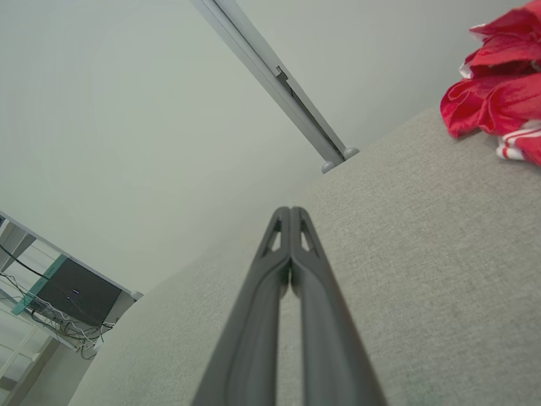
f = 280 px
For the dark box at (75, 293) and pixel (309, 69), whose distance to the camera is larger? dark box at (75, 293)
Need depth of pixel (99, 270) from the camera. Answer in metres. 1.115
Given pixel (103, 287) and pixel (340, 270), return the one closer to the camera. pixel (340, 270)
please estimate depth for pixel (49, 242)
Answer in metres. 1.047
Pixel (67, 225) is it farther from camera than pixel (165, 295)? Yes
